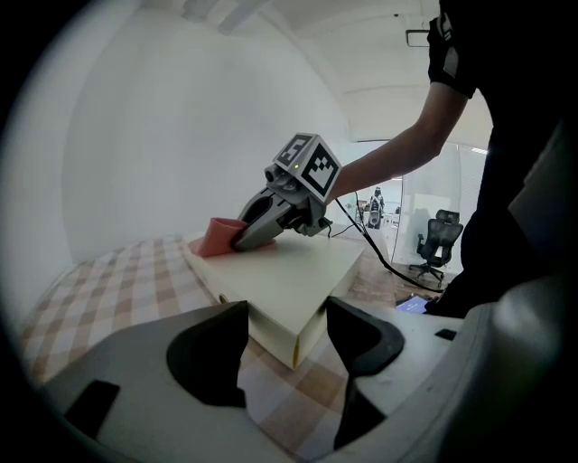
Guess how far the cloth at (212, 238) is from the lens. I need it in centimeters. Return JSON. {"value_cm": 16.3}
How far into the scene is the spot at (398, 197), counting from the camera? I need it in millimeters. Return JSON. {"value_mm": 2230}
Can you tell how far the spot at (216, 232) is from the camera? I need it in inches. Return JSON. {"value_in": 6.4}
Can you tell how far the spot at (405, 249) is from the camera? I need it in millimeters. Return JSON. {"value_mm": 2148}
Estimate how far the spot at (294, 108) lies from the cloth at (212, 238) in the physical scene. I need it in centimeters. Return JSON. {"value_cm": 116.3}
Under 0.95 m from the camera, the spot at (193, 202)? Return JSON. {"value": true}
